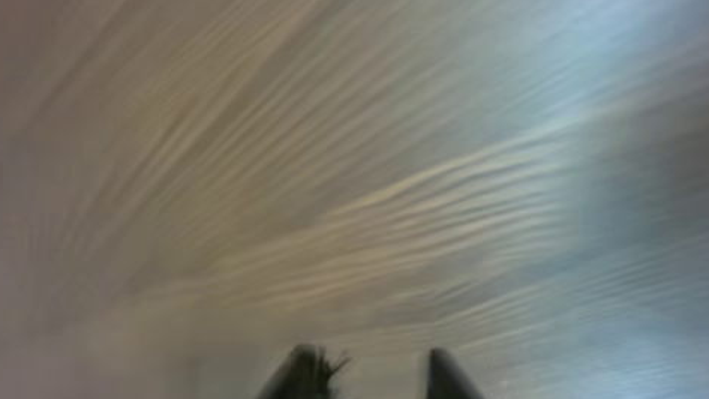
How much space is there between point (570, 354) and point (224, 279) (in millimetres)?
269

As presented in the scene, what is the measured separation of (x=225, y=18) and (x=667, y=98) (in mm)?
273

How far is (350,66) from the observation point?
29.6cm

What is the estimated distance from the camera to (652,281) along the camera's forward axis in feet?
0.788

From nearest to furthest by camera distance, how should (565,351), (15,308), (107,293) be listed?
(565,351)
(107,293)
(15,308)

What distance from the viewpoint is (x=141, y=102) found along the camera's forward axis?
15.79 inches

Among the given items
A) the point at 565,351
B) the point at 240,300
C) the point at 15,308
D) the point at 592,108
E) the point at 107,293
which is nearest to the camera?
the point at 592,108

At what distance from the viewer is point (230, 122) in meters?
0.358

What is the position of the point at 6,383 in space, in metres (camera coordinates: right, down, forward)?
(-0.483, 0.255, 0.703)

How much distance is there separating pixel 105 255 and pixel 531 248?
40.7cm

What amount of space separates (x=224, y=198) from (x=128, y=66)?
0.134 m

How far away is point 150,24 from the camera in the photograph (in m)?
0.372

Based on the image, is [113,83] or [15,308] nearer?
[113,83]

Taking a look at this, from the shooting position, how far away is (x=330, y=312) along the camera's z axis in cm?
35.8

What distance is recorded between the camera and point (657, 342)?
0.247m

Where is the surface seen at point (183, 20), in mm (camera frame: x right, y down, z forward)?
(-123, -129, 354)

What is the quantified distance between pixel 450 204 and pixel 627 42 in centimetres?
12.4

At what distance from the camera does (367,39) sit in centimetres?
28.6

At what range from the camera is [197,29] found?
350 mm

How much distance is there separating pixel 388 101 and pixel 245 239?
16.6cm

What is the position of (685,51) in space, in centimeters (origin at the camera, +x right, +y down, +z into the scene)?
(14.9, -6.6, 20.7)

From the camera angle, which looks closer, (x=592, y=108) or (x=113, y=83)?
(x=592, y=108)
